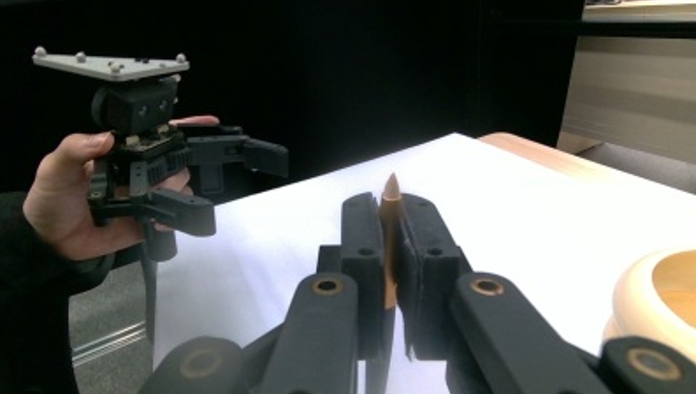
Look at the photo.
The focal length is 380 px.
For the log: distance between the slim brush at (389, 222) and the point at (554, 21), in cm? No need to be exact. 134 cm
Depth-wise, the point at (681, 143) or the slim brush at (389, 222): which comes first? The slim brush at (389, 222) is the nearer one.
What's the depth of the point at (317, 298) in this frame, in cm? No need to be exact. 6 cm or so.
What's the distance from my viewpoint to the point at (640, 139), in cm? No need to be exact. It's roughly 140 cm from the lens.
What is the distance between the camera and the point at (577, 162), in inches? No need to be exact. It's 22 in away.
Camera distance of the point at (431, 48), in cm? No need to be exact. It's about 102 cm away.
